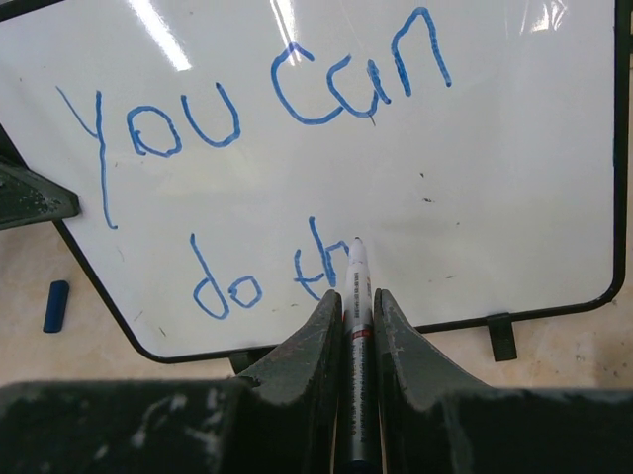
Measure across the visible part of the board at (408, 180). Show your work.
Physical span: about 29.6 cm
Opposite edges: (51, 180), (625, 180)
Apparent span = 625 - 51 = 574 px
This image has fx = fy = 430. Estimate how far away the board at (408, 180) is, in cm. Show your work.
Distance from the camera = focal length * physical span / apparent span = 430 * 29.6 / 574 = 22.2 cm
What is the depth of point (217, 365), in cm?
29.9
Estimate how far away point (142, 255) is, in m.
0.251
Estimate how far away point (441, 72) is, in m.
0.186
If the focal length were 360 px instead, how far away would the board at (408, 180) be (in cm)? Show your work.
Distance from the camera = focal length * physical span / apparent span = 360 * 29.6 / 574 = 18.6 cm
